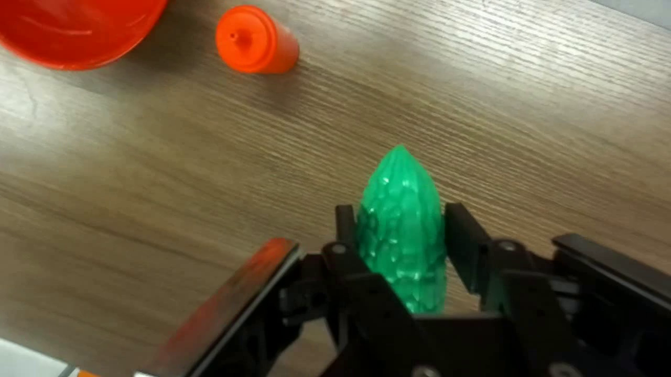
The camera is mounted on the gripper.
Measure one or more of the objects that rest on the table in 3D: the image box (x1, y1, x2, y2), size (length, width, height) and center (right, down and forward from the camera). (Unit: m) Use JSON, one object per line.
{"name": "orange toy bottle", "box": [215, 5, 299, 73], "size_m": [0.033, 0.032, 0.096], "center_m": [-0.045, -0.092, 0.254]}

